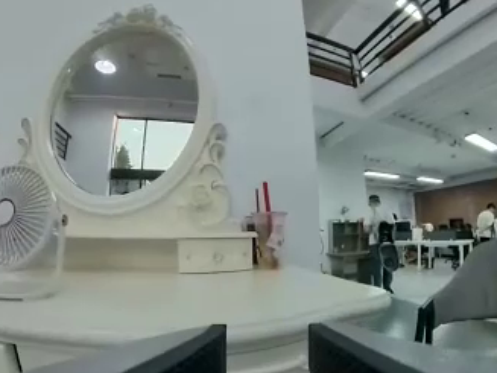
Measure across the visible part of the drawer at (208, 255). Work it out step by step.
Real size ≈ 16.7 cm
Endpoints: (178, 256), (251, 254)
Apparent size = √((251 - 178)² + (256 - 254)²) = 73 px
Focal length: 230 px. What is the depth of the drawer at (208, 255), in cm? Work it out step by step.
Distance = focal length · real size / apparent size = 230 · 16.7 / 73 = 52.6 cm
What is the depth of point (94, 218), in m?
0.512
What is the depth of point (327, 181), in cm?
415.7
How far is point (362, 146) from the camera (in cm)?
451.7
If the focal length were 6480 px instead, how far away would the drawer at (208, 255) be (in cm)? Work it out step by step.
Distance = focal length · real size / apparent size = 6480 · 16.7 / 73 = 1482.4 cm
